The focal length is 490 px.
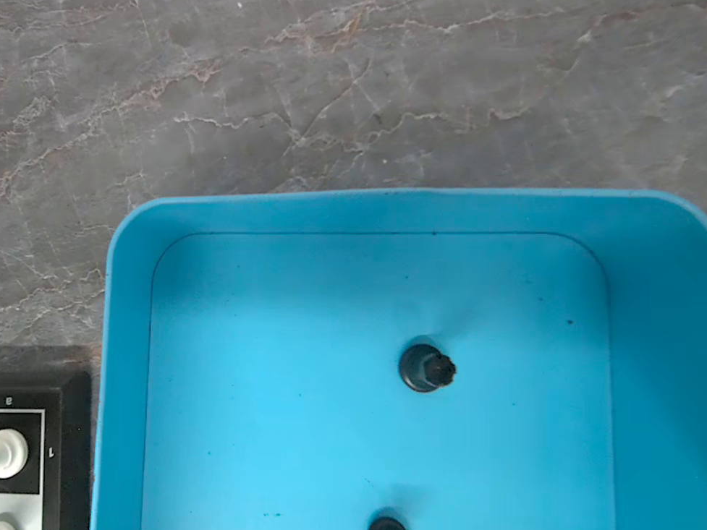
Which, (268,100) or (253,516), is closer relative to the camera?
(253,516)

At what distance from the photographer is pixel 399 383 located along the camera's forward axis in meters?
0.21

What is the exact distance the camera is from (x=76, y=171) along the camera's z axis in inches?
8.08

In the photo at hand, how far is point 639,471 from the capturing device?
0.646 ft

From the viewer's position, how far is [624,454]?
20.6cm

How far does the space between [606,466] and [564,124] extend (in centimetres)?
12.6

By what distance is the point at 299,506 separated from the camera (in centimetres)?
19.4

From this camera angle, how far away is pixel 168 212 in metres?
0.16

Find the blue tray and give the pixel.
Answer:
(404, 203)

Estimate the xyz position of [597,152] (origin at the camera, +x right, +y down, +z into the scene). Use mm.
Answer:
(91, -41, 232)

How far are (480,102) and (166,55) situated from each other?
14.0cm

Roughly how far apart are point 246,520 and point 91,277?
0.12 meters

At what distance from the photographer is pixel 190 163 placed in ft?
0.70

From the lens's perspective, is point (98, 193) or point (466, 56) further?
point (466, 56)

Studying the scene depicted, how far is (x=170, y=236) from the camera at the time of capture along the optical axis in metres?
0.19

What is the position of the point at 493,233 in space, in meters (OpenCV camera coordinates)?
(0.051, -0.011, 0.219)

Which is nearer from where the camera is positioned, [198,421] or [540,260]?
[198,421]

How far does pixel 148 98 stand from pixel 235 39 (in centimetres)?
4.7
